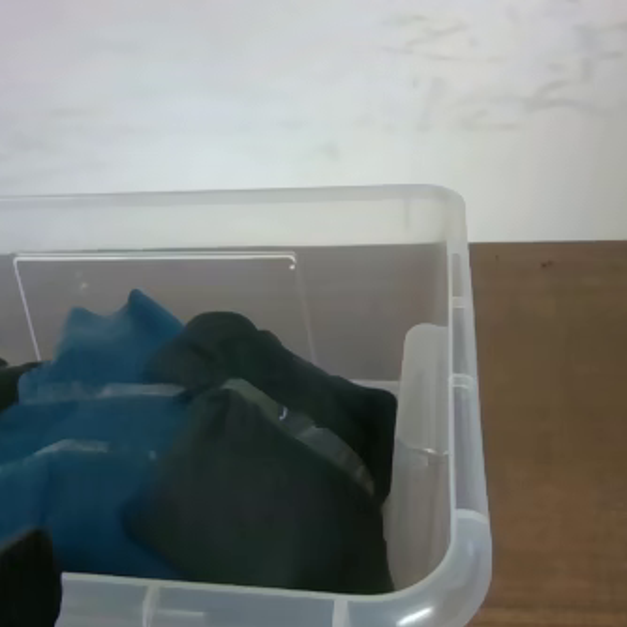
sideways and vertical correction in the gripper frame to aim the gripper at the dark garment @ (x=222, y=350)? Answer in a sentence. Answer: The alignment correction needed for the dark garment @ (x=222, y=350) in the gripper's own frame is 2.4 inches to the left and 2.3 inches down.
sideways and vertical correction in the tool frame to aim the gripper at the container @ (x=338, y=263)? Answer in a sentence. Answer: In the end effector's frame, pointing the fingers straight at the container @ (x=338, y=263) calls for a shift of 0.3 inches to the left and 1.7 inches down.
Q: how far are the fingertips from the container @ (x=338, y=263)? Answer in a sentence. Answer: The container @ (x=338, y=263) lies roughly 11.4 inches from the fingertips.
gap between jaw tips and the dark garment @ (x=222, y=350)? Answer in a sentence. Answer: The Euclidean distance from the gripper fingertips to the dark garment @ (x=222, y=350) is 8.4 inches.
